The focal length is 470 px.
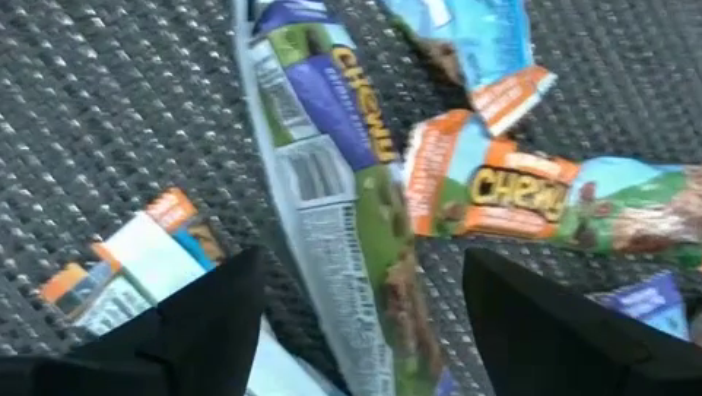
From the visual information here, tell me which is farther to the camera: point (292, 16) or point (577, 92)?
point (577, 92)

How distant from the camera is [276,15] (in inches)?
4.39

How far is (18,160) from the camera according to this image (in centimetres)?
11.8

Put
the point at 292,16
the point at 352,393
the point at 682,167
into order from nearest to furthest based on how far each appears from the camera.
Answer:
the point at 292,16 → the point at 352,393 → the point at 682,167

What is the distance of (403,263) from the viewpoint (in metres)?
0.126

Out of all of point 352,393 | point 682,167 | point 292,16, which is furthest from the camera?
point 682,167

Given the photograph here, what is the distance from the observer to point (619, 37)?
0.585 feet

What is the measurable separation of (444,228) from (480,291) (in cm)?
5.0

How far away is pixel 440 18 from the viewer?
5.48 inches

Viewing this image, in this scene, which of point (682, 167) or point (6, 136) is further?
point (682, 167)

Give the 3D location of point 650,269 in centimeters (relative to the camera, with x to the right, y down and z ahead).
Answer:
(11.8, 2.8, 19.3)

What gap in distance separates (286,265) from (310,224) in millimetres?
19

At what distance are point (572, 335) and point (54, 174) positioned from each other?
12.5cm

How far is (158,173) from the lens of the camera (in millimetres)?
130

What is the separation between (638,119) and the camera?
184 millimetres

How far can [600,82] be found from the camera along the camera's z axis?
0.177 metres

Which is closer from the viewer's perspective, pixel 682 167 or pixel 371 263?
pixel 371 263

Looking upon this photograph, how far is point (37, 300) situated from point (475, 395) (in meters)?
0.142

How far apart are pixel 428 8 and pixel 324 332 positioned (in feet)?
0.335

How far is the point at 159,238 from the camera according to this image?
0.118 m

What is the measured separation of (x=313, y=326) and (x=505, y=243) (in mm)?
73

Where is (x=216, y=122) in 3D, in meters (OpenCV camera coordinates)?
(-0.039, -0.022, 0.134)

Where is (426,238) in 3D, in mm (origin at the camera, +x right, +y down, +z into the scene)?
(25, 13, 158)
